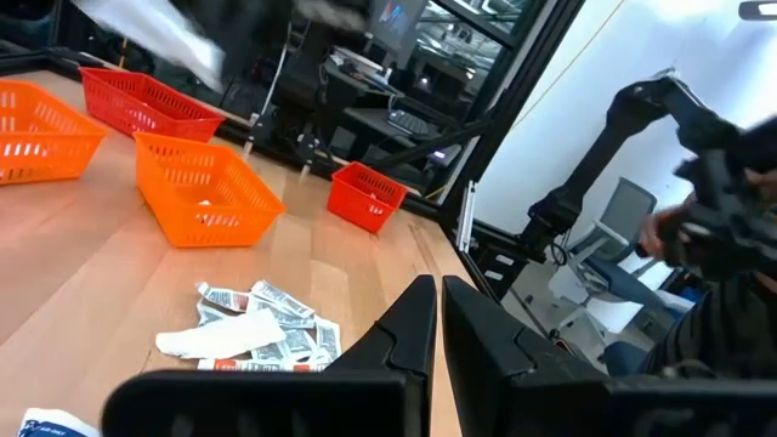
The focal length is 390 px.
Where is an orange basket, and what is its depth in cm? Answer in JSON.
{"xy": [206, 180], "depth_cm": 48.4}
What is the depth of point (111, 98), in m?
0.525
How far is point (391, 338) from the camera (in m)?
0.069
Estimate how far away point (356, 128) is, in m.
1.273
